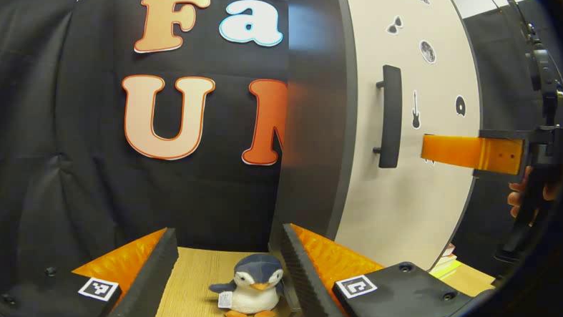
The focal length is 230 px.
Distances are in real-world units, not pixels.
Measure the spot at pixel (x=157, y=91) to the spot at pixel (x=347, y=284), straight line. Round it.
Around 31 inches.
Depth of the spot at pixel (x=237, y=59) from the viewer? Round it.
Around 27 inches.
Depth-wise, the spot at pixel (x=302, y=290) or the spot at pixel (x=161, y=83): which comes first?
The spot at pixel (x=302, y=290).
